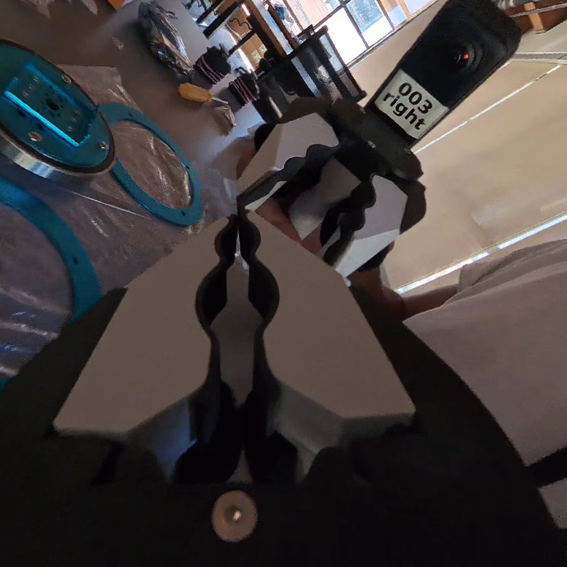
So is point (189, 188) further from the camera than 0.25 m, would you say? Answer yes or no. Yes.
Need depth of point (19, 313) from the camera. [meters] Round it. 0.16 m.
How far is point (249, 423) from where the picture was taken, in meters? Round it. 0.26 m.
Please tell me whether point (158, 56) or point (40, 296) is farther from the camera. Point (158, 56).
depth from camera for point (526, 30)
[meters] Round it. 5.03 m.
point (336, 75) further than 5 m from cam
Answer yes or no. No.
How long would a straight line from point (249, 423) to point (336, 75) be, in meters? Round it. 2.22 m.
